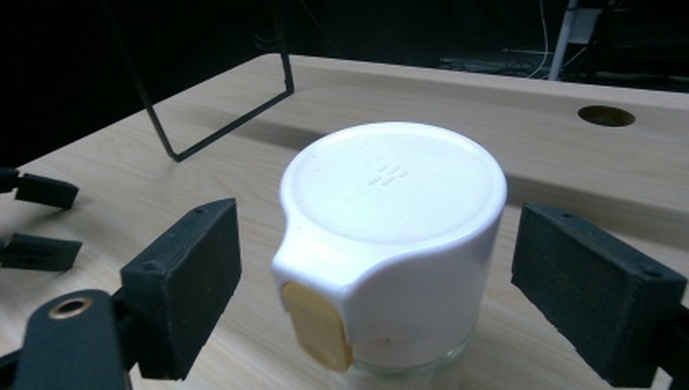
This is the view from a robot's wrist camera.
Question: Find out if point (483, 228) is farther than 4 cm from the camera
Answer: yes

Question: quick q: point (369, 18) under 80 cm from the cam?
Answer: no

Question: What's the distance to point (418, 246) from the camera position? Report lengths in cm. Round it.
Answer: 7

Question: Along the viewing direction, how far away is point (290, 335)? Report lengths in cm. Round it.
Answer: 19

Question: Distance of point (220, 82) from the lens? Report lengths in cm. Round it.
Answer: 53

Question: Determine whether point (236, 351) is positioned at a distance of less than 8 cm from the camera.
Answer: no

Question: Distance between point (483, 228) and point (236, 351) please
Report lengths in cm. Round it.
Answer: 16

